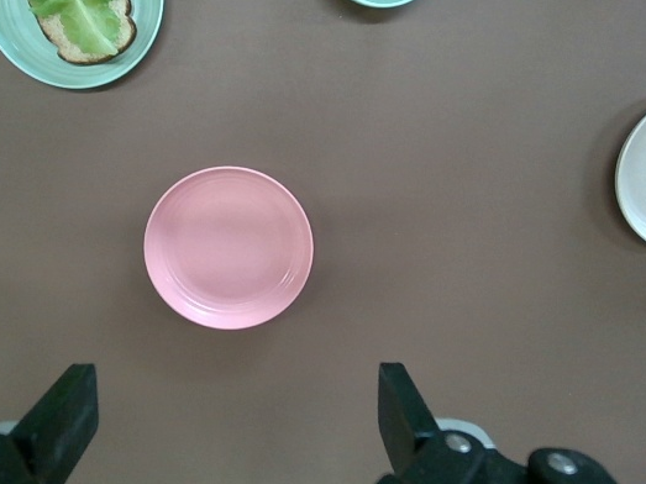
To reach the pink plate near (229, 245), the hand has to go left.
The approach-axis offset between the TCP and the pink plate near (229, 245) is 41.9 centimetres.
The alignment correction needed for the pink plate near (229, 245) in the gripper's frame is 4.0 centimetres to the left and 3.8 centimetres down.
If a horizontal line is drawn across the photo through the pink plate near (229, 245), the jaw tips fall below it.
